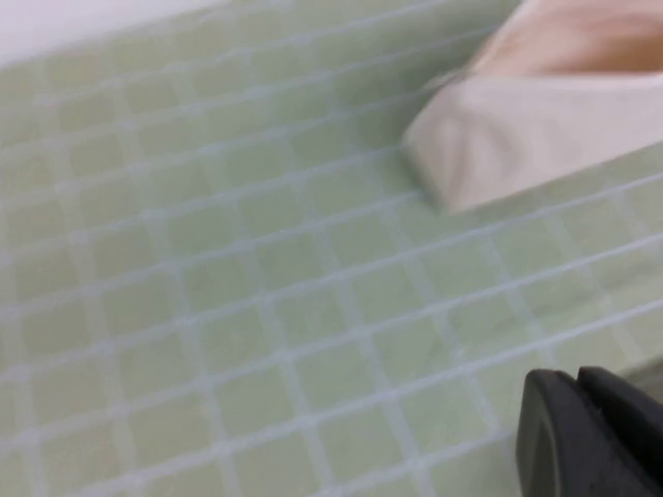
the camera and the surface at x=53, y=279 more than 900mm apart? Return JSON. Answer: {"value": false}
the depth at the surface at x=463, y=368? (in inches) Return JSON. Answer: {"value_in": 14.6}
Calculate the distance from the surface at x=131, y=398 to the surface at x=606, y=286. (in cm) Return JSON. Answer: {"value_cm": 29.6}
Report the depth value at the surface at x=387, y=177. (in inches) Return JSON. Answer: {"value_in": 17.1}
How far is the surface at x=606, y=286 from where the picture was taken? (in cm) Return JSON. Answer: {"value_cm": 39.3}
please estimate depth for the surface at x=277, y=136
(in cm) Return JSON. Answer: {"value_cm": 45.2}
